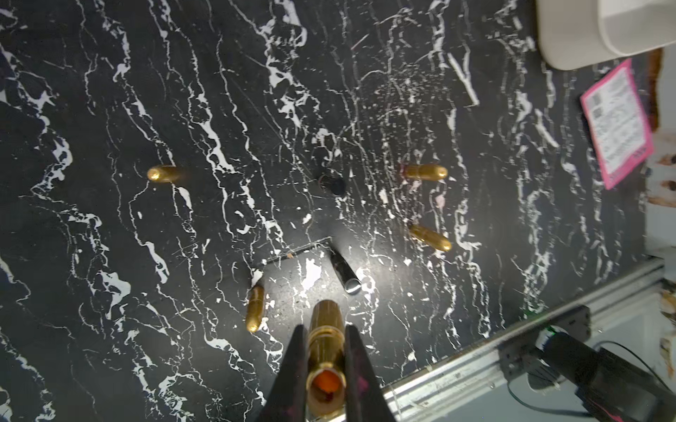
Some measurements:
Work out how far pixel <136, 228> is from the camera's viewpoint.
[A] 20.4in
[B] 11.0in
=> [B]
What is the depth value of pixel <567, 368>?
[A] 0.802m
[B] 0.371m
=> [B]
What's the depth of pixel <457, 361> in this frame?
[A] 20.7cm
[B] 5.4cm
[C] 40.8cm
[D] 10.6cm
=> [C]
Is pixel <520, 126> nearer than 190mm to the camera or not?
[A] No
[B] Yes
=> [A]
